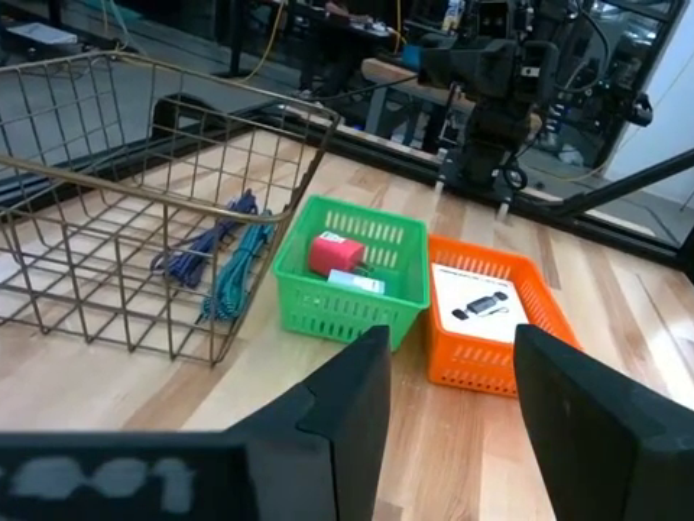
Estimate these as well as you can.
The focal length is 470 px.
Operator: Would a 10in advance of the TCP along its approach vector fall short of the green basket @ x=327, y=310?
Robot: No.
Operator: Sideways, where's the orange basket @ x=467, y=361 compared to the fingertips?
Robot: Right: 1.1in.
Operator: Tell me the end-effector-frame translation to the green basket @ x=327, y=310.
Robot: Left: 3.0in, down: 3.6in and forward: 8.5in.
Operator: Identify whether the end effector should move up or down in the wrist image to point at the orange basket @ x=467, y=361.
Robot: Down.
